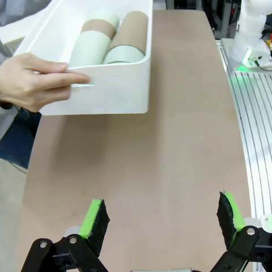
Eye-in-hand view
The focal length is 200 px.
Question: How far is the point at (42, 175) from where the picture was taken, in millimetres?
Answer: about 527 millimetres

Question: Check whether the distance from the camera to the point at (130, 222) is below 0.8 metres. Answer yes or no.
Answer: yes

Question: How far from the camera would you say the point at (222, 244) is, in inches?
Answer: about 15.2 inches

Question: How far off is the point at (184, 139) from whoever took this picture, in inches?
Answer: about 20.6 inches

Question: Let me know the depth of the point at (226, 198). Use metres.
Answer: about 0.119 metres

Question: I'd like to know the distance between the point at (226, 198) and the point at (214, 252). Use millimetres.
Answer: about 361 millimetres

